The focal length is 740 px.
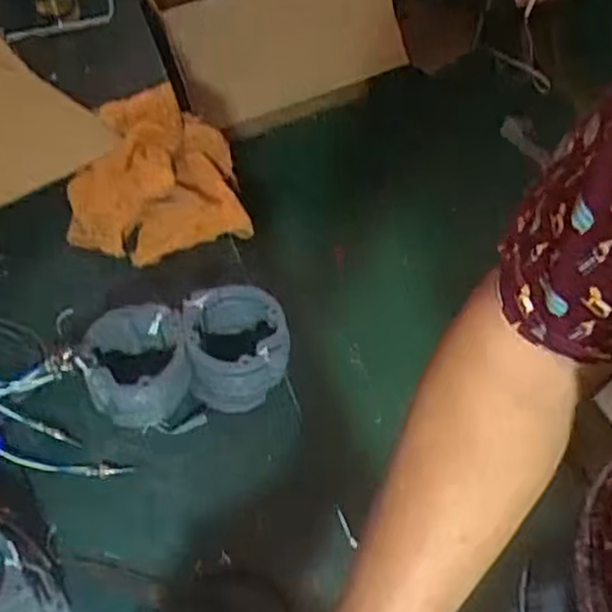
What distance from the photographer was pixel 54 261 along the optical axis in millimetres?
857

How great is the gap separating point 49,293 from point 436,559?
593 mm

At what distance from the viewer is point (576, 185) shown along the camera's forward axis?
1.036 feet

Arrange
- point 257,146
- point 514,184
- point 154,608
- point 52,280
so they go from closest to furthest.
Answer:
1. point 154,608
2. point 52,280
3. point 257,146
4. point 514,184

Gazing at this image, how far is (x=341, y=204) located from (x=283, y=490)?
1.483 m

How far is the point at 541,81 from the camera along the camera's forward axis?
2.243m

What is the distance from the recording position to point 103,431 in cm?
74.8

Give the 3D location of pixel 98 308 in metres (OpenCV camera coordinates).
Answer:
(-0.230, 0.002, 0.826)

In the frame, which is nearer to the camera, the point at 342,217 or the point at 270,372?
the point at 270,372

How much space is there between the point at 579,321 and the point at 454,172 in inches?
78.01

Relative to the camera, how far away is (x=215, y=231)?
875 millimetres

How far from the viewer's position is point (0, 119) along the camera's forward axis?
3.330 ft

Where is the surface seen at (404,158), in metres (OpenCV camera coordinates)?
(0.280, -0.421, 2.135)

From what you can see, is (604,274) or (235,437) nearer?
(604,274)

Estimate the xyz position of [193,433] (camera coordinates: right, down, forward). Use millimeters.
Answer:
(-113, 128, 748)

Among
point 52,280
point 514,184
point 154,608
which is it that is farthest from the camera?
point 514,184

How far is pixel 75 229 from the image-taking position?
873 mm

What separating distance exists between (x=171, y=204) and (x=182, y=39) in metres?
0.904

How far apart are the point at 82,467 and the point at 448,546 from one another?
0.452 meters

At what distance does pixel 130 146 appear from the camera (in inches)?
35.16

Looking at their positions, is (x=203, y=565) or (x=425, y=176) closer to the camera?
(x=203, y=565)

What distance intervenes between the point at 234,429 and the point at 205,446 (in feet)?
0.111

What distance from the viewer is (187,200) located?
34.68 inches
